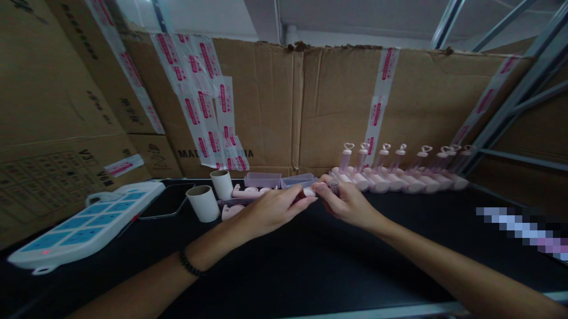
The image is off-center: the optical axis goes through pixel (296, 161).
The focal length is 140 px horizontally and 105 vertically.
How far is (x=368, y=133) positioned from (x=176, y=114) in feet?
1.898

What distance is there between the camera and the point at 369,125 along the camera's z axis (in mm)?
465

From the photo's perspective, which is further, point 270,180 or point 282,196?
point 270,180

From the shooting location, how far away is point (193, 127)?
419 mm

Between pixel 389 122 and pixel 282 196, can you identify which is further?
pixel 389 122

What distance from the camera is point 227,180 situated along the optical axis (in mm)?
386

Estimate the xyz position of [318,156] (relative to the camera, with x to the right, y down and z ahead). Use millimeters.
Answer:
(80, -24, 515)

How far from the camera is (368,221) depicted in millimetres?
210

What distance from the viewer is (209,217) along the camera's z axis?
31.5 centimetres

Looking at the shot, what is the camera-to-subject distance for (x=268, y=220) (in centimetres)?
20.3

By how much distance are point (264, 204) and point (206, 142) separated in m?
0.364

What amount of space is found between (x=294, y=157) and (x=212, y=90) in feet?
1.084

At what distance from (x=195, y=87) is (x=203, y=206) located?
37.9 cm

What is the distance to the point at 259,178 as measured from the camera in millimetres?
472

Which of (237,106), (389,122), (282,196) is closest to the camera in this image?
(282,196)

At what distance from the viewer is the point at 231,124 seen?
0.420 meters

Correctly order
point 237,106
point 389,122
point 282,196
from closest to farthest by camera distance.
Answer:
point 282,196 → point 237,106 → point 389,122

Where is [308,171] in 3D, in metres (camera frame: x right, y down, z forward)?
(0.048, 0.049, 0.538)

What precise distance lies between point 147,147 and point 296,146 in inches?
17.79

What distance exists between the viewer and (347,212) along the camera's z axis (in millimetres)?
212

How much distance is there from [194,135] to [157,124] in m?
0.090

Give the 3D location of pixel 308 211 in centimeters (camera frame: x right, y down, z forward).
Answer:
(3.2, 16.8, 36.7)
